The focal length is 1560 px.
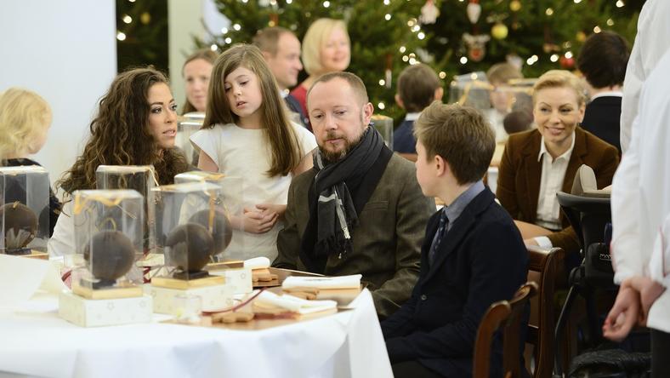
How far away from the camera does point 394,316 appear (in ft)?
17.2

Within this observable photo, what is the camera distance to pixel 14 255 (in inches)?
193

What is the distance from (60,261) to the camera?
535 centimetres

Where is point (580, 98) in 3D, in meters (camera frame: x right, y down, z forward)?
(1.26, -0.46, 7.96)

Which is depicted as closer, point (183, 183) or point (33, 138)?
point (183, 183)

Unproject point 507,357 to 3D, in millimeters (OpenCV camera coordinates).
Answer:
(498, 488, 4502)

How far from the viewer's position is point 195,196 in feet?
14.3

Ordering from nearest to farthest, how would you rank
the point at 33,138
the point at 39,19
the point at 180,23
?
1. the point at 33,138
2. the point at 39,19
3. the point at 180,23

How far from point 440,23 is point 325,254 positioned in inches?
475

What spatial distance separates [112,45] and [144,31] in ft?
21.2

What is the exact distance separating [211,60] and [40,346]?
22.8ft

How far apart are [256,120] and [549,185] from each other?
1803 millimetres

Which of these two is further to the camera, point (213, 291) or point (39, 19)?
point (39, 19)

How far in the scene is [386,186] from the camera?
5.85m

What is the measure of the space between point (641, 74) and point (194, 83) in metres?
5.64

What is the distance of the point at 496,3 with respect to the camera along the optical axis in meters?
16.8

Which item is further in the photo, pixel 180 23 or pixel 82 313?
pixel 180 23

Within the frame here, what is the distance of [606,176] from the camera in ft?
24.6

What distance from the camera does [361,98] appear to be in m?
6.00

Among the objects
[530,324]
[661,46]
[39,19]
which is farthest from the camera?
[39,19]

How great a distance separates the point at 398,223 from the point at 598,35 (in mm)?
3506

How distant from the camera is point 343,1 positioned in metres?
13.7

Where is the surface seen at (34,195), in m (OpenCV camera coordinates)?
(-1.01, 0.02, 5.26)
